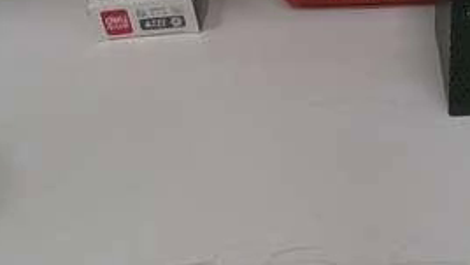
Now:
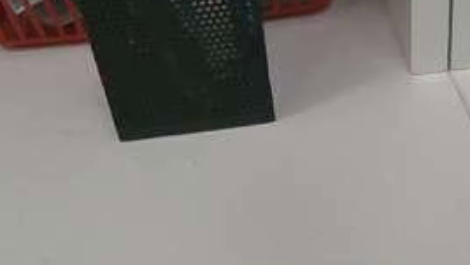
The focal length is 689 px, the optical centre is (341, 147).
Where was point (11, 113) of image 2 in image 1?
[322, 75]
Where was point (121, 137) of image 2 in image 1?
[451, 113]
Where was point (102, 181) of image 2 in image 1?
[443, 157]
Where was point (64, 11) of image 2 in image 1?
out of view
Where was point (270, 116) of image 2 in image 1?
out of view
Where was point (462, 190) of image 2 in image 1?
out of view
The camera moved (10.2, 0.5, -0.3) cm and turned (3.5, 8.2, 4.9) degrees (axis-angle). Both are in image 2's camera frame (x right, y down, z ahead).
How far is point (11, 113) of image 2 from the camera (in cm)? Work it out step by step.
Match in image 1: (322, 75)
Lens distortion: small
With the camera's turn undone = (322, 75) rotated by (-3.5, -8.2, -4.9) degrees = (218, 123)
Parallax in x = 218 - 11 = 207 px
Pixels from centre = 218 - 341 = -123 px
Depth = (focal length * move right - pixels from centre * move ahead) / parallax = (689 * 10.2 - (-123) * (-0.3)) / 207 = (7027.8 - 36.9) / 207 = 6990.9 / 207 = 33.8 cm
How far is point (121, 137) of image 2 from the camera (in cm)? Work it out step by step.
Match in image 1: (451, 113)
Lens distortion: small
With the camera's turn undone = (451, 113) rotated by (-3.5, -8.2, -4.9) degrees = (350, 150)
Parallax in x = 350 - 121 = 229 px
Pixels from centre = 350 - 341 = 9 px
Depth = (focal length * move right - pixels from centre * move ahead) / parallax = (689 * 10.2 - 9 * (-0.3)) / 229 = (7027.8 - (-2.7)) / 229 = 7030.5 / 229 = 30.7 cm
